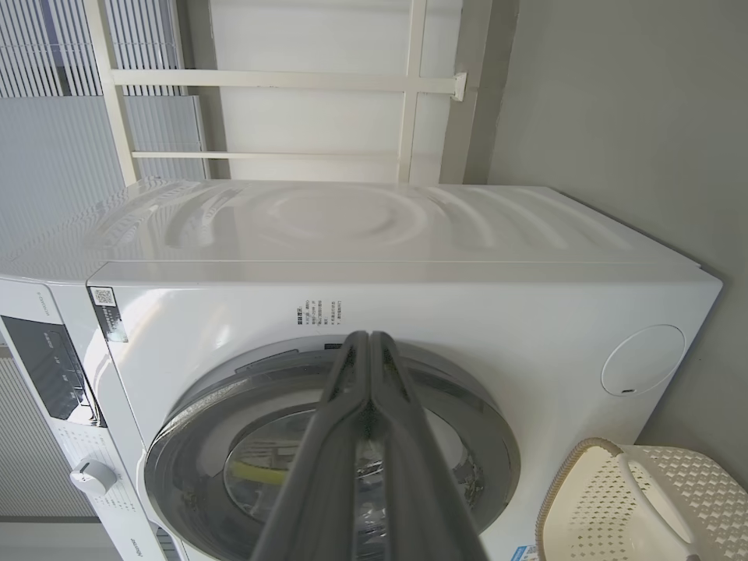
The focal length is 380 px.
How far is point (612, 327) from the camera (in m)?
0.392
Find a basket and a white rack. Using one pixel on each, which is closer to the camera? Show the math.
Basket: pixel (626, 527), depth ≈ 51.0 cm
White rack: pixel (411, 84), depth ≈ 100.4 cm
Depths: 51.0 < 100.4
Closer: basket
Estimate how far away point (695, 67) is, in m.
0.422
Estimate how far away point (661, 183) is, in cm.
47.9
